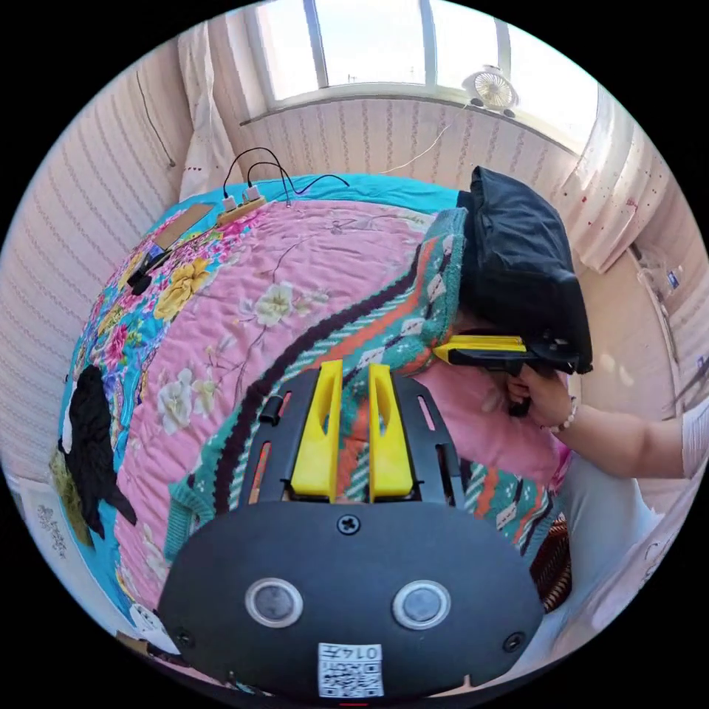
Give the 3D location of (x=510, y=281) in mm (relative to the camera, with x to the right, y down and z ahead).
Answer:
(203, -108, 220)

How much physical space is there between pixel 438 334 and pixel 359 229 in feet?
1.141

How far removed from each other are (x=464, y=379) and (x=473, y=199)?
347 mm

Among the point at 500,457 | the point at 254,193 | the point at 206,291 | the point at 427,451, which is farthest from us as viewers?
the point at 254,193

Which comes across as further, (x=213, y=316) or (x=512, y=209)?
(x=213, y=316)

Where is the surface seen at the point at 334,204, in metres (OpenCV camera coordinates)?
(-0.070, -0.455, 0.498)

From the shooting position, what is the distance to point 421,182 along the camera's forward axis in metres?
0.536

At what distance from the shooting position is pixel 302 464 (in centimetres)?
6.7

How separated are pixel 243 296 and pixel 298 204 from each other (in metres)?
0.388

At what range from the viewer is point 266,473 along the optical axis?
6.2cm

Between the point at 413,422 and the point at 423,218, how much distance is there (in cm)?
55.8

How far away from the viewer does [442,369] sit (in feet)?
0.978

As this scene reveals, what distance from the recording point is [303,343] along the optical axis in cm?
33.5

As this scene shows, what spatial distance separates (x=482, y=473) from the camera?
0.736 ft

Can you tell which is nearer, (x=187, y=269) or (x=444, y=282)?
(x=444, y=282)

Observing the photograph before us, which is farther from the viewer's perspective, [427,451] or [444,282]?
[444,282]

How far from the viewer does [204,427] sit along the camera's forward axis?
28.4 cm

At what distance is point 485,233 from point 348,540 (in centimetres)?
37.1

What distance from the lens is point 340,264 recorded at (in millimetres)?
400

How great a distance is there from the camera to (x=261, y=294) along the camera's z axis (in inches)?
14.87

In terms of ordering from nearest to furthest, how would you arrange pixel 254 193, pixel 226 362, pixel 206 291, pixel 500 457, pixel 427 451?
pixel 427 451 < pixel 500 457 < pixel 226 362 < pixel 206 291 < pixel 254 193

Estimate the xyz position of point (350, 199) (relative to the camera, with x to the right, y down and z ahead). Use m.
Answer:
(-0.023, -0.483, 0.507)
